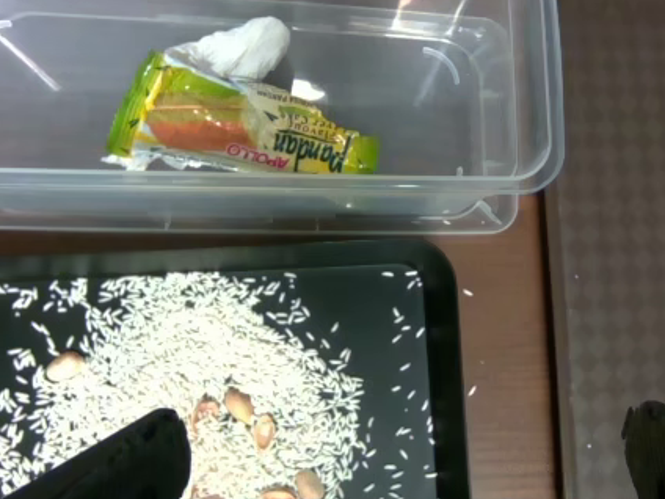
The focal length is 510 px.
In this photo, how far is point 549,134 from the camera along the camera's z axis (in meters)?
0.206

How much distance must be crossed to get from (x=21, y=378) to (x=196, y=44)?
0.202 meters

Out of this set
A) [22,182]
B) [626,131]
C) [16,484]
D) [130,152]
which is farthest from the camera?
[626,131]

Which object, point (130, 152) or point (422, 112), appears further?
point (422, 112)

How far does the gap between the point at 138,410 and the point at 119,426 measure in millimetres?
12

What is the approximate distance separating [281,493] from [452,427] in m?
0.101

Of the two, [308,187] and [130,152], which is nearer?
[308,187]

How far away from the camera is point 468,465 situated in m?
0.271

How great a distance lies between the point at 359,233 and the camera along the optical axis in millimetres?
304

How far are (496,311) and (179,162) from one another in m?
0.196

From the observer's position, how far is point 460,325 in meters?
0.299

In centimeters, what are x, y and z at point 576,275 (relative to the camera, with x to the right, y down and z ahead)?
(15.3, 1.6, 30.1)

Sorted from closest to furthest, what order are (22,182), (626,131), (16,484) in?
(22,182), (16,484), (626,131)

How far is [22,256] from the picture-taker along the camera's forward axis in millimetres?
293

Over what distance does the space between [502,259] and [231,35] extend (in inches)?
8.04

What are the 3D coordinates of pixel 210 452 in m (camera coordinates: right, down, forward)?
(-0.064, 0.110, 0.285)

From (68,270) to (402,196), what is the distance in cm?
19.0

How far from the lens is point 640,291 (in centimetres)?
30.0

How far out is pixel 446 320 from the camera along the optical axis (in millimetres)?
287

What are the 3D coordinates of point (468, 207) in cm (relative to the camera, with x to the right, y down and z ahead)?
(8.3, -2.5, 30.4)

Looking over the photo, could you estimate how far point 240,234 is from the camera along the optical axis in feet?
0.993

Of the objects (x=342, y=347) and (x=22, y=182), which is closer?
(x=22, y=182)

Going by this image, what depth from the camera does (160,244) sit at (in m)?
0.302
